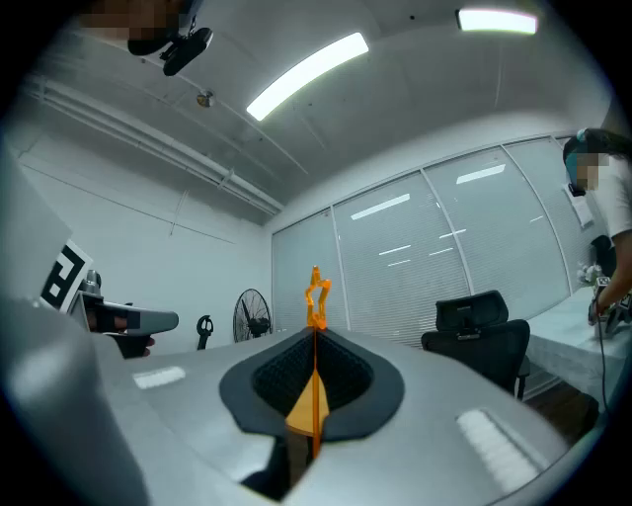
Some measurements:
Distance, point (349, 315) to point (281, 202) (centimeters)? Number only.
213.3
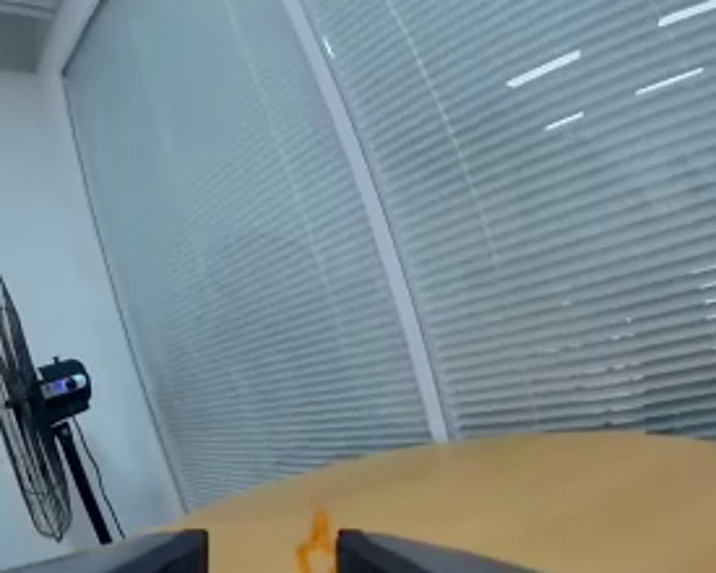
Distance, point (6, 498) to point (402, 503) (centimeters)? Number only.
143.7
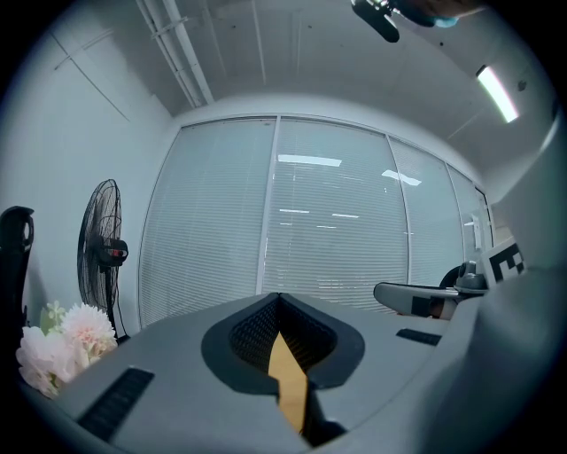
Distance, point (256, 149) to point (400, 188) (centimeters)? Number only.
129.0
